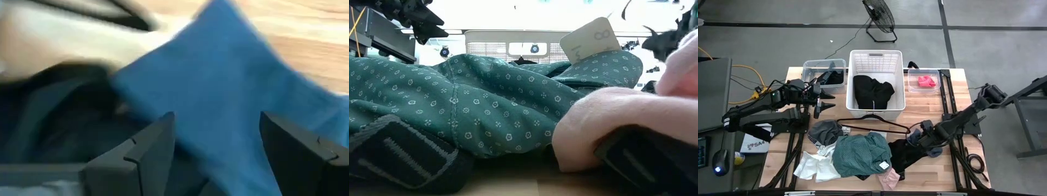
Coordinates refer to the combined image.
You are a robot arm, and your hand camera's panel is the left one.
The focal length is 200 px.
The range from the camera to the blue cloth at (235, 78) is 15 centimetres.
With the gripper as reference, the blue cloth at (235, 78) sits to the right.
